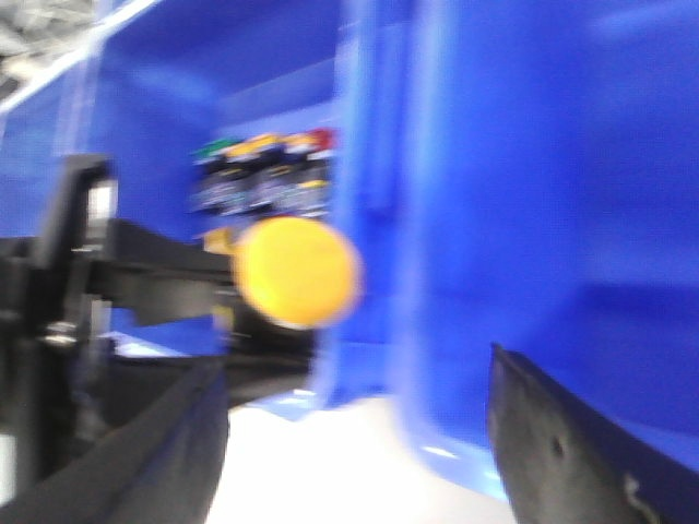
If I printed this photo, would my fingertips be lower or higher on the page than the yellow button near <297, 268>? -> Lower.
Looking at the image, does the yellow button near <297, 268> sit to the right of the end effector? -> No.
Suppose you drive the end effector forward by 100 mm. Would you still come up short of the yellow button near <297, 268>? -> No.
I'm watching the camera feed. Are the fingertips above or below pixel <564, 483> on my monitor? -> Above.
